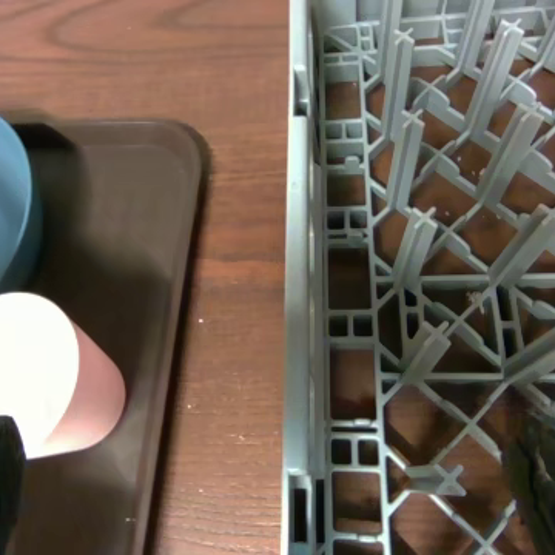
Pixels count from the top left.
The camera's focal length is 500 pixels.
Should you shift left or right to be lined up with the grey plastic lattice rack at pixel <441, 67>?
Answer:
Right.
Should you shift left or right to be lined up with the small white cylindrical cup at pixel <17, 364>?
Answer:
Left.
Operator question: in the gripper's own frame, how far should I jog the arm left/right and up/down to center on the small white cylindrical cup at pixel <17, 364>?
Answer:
Move the gripper 4.3 inches to the left and 2.3 inches down.
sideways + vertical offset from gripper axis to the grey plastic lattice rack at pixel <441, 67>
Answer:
The in-plane displacement from the gripper axis to the grey plastic lattice rack at pixel <441, 67> amounts to 5.0 inches to the right and 2.3 inches up.
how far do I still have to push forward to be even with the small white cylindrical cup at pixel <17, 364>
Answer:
4.5 inches ahead.
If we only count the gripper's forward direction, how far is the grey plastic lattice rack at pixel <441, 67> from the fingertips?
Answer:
Looks like 12.1 inches.
